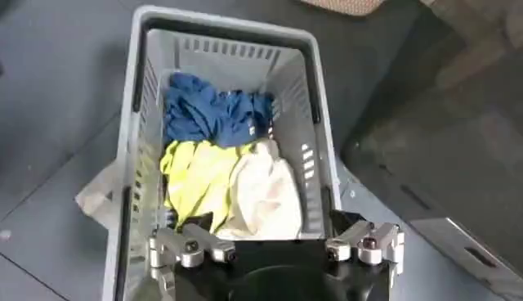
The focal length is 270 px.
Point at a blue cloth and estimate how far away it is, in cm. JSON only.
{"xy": [208, 110], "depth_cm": 53.5}
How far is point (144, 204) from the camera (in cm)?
41.7
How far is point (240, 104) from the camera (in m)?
0.574
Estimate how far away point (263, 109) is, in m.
0.590
